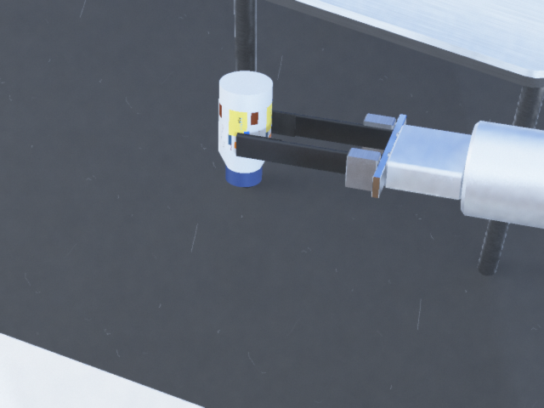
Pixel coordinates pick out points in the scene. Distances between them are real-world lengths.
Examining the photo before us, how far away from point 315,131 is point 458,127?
106.5 cm

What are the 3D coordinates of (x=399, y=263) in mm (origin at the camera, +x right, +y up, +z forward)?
(184, -87, 2044)

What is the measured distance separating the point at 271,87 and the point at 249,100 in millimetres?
23

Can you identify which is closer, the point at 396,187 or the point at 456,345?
the point at 396,187

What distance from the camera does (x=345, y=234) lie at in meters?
2.071

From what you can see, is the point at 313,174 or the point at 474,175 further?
the point at 313,174

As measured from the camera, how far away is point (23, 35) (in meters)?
2.278

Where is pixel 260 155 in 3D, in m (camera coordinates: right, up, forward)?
(-0.009, 0.039, 1.119)

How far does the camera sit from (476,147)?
106.9 cm

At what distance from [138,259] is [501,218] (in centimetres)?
102.9

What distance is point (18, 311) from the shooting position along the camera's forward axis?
6.541 feet

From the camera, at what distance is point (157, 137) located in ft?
7.108

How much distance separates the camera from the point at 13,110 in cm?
219.2

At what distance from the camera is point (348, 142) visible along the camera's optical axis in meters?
1.147

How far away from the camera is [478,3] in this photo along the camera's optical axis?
1.711m

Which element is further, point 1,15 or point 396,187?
point 1,15

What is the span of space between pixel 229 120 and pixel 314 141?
1.053m

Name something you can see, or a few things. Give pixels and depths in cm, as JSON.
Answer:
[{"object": "bottle", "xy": [243, 117], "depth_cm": 111.2}]
